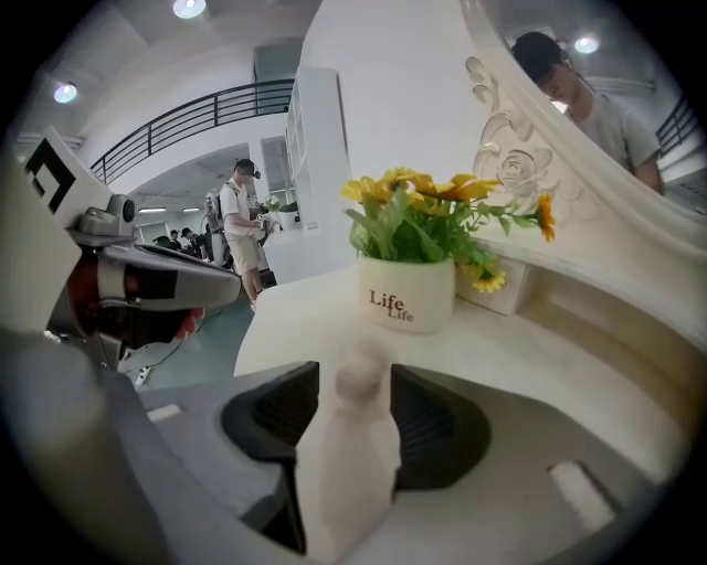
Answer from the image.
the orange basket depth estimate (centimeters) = Not in this picture.
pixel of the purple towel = Can't see any purple towel.
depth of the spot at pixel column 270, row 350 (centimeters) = 16.9
